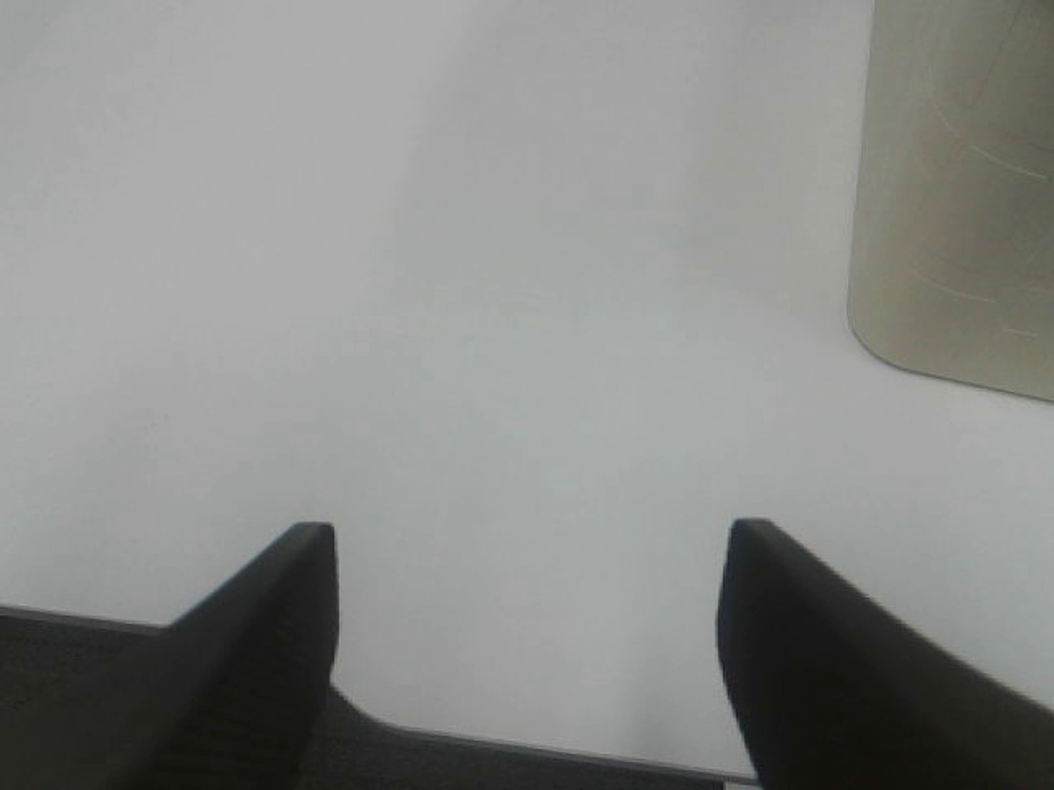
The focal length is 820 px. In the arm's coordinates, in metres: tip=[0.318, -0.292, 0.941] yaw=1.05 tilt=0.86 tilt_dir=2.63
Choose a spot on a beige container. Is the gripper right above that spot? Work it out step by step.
Beige container: pixel (962, 183)
Going straight down, the gripper lands at: (515, 722)
Offset right in the image ~ 0.155 m
Offset up in the image ~ 0.165 m
Image right, in the arm's axes = (cos(yaw), sin(yaw)) = (cos(1.05), sin(1.05)) = (0.498, 0.867)
Image up, in the arm's axes = (-sin(yaw), cos(yaw)) = (-0.867, 0.498)
Move = offset right * image right + offset up * image up = 0.155 * (0.498, 0.867) + 0.165 * (-0.867, 0.498) = (-0.066, 0.217) m
Target = tip + move = (0.318, -0.292) + (-0.066, 0.217) = (0.252, -0.075) m
Distance to move = sqrt((-0.066)**2 + 0.217**2) = 0.227 m
Lined up (within 0.02 m)? 0.227 >= 0.02, so no
